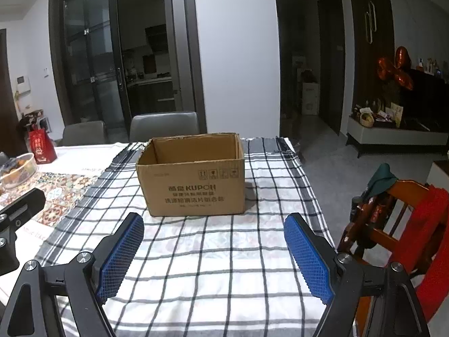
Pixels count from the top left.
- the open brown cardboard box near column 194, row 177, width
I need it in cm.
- 23 cm
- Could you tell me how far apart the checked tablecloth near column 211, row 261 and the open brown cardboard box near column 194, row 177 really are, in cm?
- 18 cm
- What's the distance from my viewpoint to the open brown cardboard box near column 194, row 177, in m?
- 0.43 m
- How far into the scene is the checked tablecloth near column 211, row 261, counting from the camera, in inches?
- 14 in
